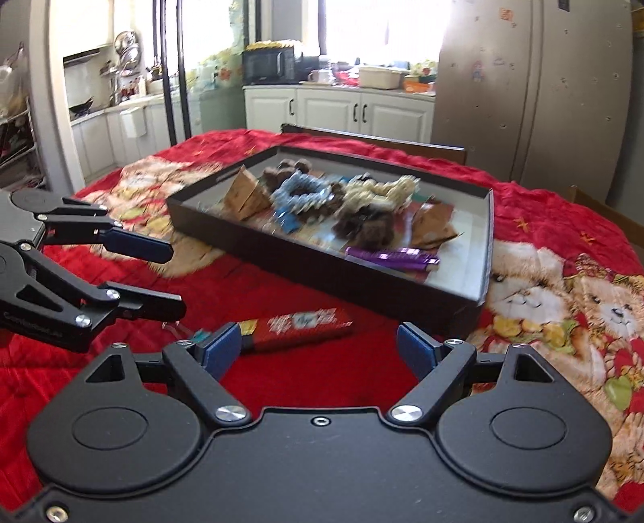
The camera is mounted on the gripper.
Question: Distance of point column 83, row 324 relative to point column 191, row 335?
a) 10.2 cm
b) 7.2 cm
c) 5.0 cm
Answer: a

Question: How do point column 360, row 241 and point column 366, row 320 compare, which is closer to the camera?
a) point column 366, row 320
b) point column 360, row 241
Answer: a

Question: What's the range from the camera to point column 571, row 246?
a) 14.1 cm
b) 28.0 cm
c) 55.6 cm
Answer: b

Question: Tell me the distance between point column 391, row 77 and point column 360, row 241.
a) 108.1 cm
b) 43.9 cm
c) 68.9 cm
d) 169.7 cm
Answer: d

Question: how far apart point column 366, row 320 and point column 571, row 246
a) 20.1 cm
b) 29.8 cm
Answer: b

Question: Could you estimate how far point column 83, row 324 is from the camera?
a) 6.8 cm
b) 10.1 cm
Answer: b

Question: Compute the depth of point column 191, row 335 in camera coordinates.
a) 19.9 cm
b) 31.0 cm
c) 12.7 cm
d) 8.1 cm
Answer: a

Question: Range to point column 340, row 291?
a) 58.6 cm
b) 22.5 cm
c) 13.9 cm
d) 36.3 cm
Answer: b

